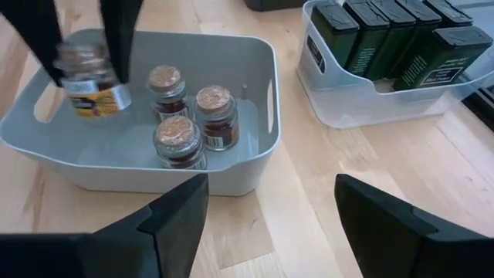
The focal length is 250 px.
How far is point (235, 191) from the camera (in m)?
0.221
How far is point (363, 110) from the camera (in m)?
0.261
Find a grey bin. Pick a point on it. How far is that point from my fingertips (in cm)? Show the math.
Where the fingertips would meet: pixel (273, 182), depth ~ 10.9 cm
Grey bin: pixel (102, 154), depth ~ 25.2 cm
Ahead = object depth - fingertip depth = 25.2 - 10.9 = 14.3 cm
Right of the fingertips ~ -15.9 cm
Down from the fingertips ~ -0.4 cm
Straight-line distance = sqrt(ahead**2 + right**2 + down**2) = sqrt(14.3**2 + (-15.9)**2 + (-0.4)**2) = 21.4 cm
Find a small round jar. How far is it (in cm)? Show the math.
Pixel: (177, 141)
Opposite edges: (156, 150), (201, 140)
Size in pixels = sqrt((201 - 156)**2 + (150 - 140)**2) = 46 px
Actual size ~ 3.6 cm
Distance from the camera = focal length * actual size / size in pixels = 250 * 3.6 / 46 = 19.6 cm
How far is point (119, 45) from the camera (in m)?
0.172
